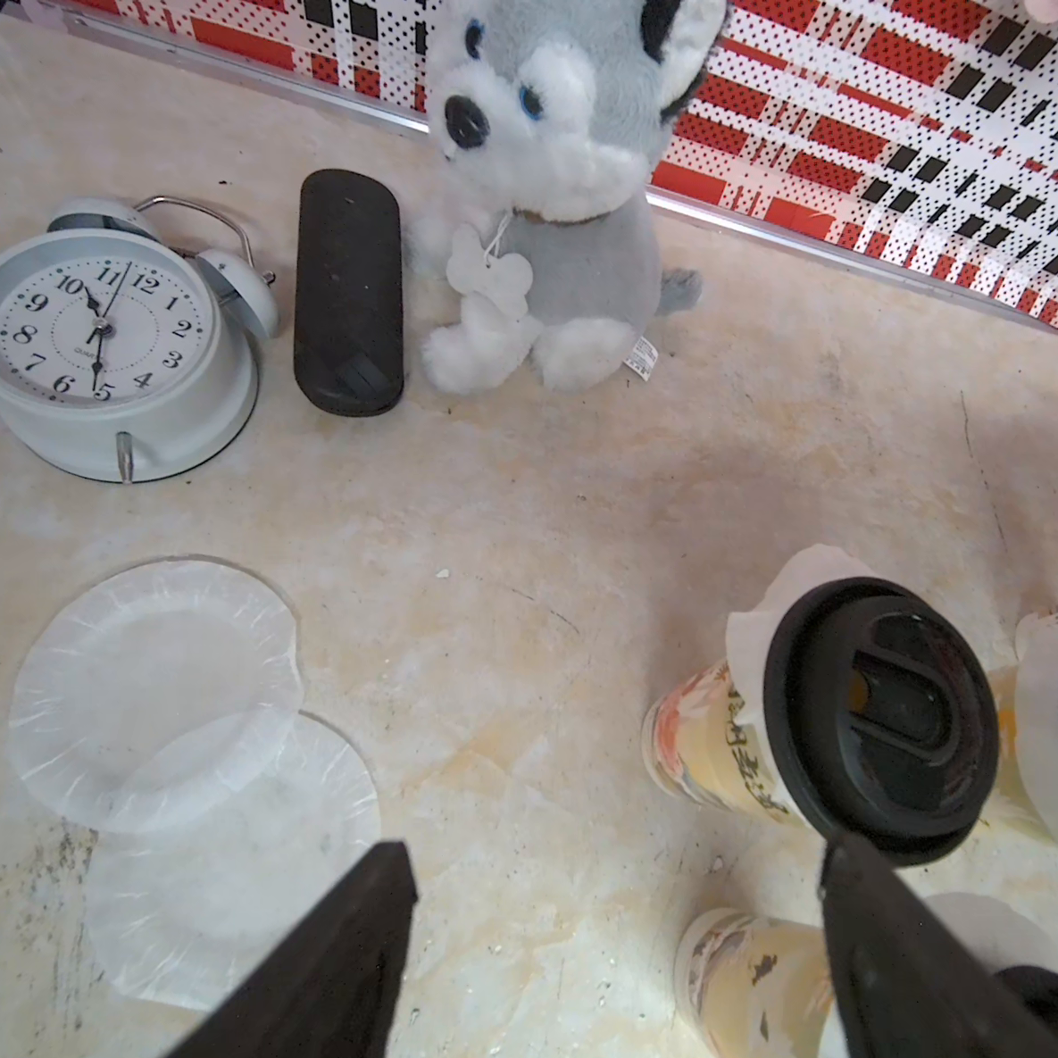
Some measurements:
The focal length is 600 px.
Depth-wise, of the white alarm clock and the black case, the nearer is the white alarm clock.
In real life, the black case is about 15.8 cm long.
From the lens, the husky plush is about 27.6 cm away.
